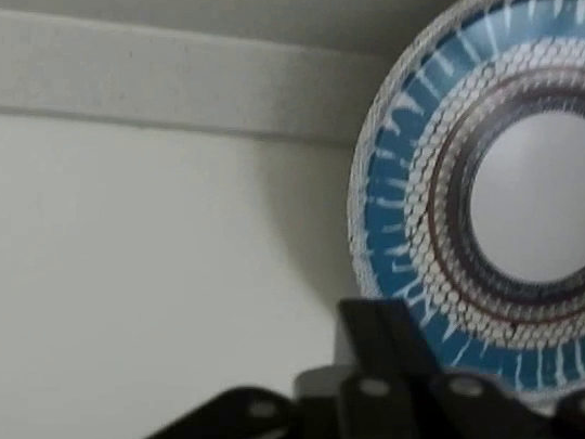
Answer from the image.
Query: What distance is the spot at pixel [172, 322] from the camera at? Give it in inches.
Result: Around 25.5 inches.
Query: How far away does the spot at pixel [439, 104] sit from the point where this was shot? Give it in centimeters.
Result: Around 68.2 centimeters.
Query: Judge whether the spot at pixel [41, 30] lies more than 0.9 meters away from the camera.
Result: No.
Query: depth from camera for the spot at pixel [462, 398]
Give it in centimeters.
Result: Around 12.7 centimeters.
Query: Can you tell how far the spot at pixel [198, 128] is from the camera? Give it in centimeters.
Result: Around 70.4 centimeters.
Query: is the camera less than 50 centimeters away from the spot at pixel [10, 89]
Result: No.
